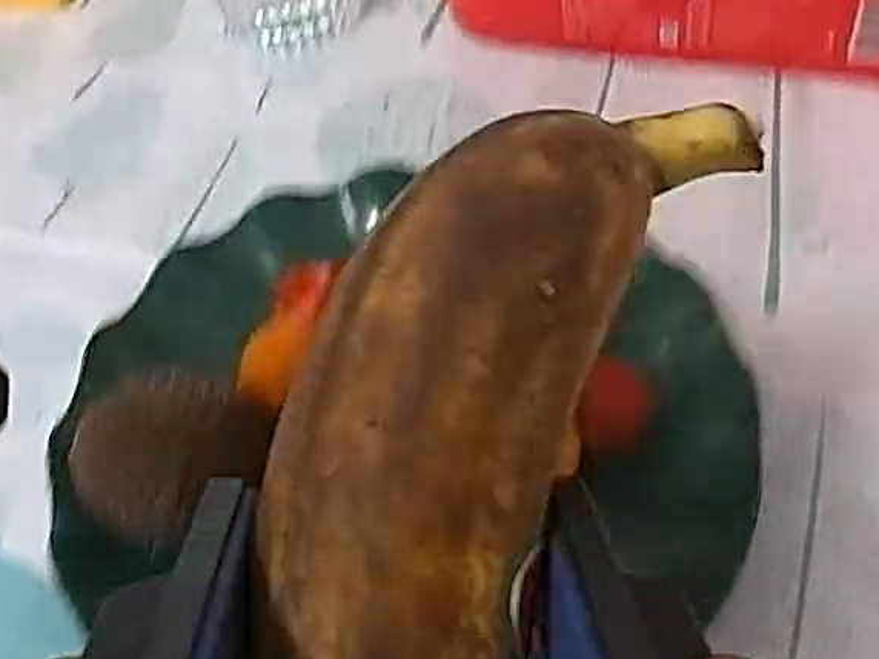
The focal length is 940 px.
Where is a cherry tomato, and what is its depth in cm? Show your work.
Location: (615, 410)
Edge pixels: (596, 457), (632, 366)
Size in pixels = sqrt((632 - 596)^2 + (457 - 366)^2) = 98 px
True size ≈ 3.2 cm
Depth = focal length * true size / size in pixels = 940 * 3.2 / 98 = 30.7 cm
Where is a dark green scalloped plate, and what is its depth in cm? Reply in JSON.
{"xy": [683, 493], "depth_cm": 28.4}
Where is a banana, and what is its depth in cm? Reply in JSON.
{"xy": [461, 327], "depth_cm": 10.4}
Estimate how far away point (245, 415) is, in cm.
28.8
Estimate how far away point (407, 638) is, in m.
0.091
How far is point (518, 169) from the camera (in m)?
0.116
